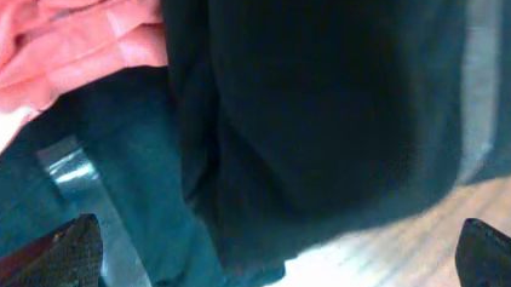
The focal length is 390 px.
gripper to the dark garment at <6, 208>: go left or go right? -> Left, I think.
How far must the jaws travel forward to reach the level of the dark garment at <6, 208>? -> Roughly 0.9 in ahead of the tips.
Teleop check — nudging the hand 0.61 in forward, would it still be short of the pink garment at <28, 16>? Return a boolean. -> True
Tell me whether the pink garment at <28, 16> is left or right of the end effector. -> Left for the pink garment at <28, 16>.
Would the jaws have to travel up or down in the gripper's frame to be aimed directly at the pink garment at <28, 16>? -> Move the gripper up.
